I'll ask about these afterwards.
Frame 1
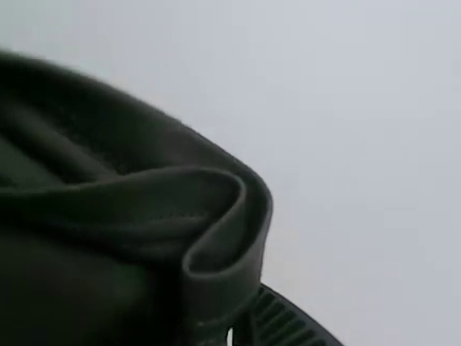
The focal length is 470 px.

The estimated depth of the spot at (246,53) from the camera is 249 mm.
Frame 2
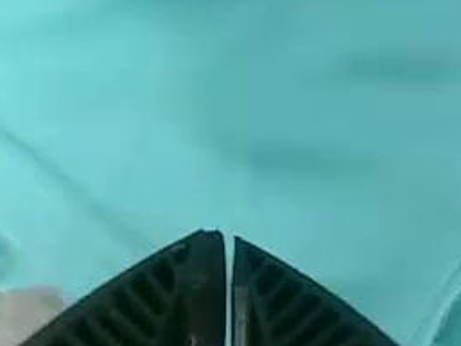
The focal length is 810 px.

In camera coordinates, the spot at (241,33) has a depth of 149 mm.
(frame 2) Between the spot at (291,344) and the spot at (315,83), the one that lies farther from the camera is the spot at (315,83).
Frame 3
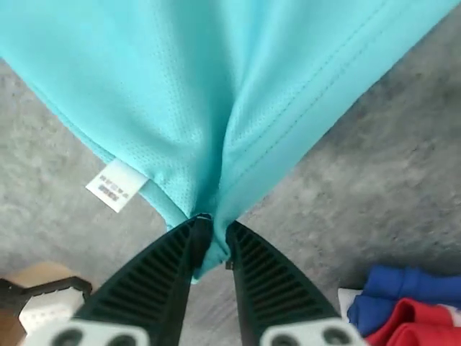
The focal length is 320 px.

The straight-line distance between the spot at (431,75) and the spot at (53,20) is 155 mm.
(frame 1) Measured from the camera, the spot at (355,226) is 261 mm away.
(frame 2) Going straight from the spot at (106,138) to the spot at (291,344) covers 66 mm.
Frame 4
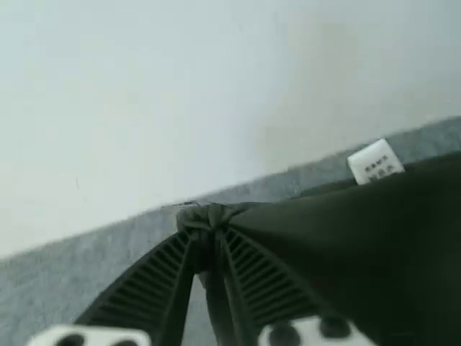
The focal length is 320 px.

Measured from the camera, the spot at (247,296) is 90 mm away.
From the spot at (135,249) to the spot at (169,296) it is 218 mm.
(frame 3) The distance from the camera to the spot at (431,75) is 131 mm.
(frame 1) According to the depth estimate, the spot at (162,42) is 252 mm from the camera.
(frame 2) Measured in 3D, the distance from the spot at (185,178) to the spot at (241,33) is 30 mm.
